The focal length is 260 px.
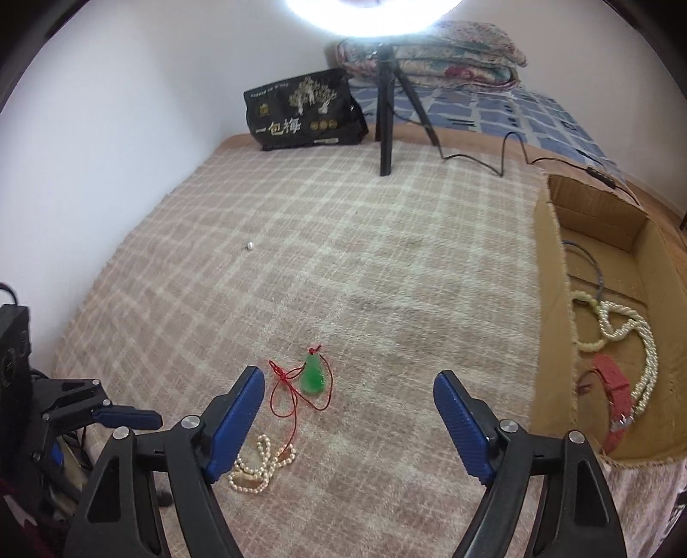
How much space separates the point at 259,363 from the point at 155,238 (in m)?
0.351

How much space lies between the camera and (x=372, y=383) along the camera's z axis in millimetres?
179

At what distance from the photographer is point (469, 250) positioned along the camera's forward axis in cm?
23.0

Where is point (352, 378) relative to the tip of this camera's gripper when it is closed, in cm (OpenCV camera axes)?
(0.4, 2.1, 5.4)

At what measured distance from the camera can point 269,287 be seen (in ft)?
0.820

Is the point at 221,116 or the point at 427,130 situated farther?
the point at 221,116

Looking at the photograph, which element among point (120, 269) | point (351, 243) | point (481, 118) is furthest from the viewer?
point (481, 118)

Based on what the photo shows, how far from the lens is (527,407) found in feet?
0.464

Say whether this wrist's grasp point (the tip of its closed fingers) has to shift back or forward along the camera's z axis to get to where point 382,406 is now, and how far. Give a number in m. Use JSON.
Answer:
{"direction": "forward", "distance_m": 0.039}

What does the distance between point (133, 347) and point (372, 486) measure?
1.002 ft

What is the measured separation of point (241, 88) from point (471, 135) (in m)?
0.630

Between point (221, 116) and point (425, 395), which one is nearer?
point (425, 395)

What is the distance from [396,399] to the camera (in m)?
0.169

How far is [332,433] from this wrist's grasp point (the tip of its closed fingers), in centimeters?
6.6

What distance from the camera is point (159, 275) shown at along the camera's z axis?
12.08 inches

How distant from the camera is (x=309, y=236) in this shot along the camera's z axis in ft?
0.925

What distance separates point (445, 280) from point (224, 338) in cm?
20.4

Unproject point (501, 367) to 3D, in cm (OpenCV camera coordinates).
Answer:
(11.3, 5.0, 16.3)

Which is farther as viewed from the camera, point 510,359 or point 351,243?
point 351,243

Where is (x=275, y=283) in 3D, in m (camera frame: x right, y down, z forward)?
(-0.068, -0.015, 0.251)

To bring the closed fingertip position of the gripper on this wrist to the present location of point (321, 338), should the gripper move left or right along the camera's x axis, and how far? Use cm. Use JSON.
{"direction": "left", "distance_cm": 2.0}

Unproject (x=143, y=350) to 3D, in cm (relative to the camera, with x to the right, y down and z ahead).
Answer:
(-23.7, 6.2, 23.8)

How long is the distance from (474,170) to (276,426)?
1.271 ft

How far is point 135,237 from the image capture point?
1.307 ft

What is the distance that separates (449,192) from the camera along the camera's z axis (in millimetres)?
289

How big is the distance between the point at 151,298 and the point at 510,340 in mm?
400

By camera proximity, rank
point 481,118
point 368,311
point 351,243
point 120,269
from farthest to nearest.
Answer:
point 481,118
point 120,269
point 351,243
point 368,311
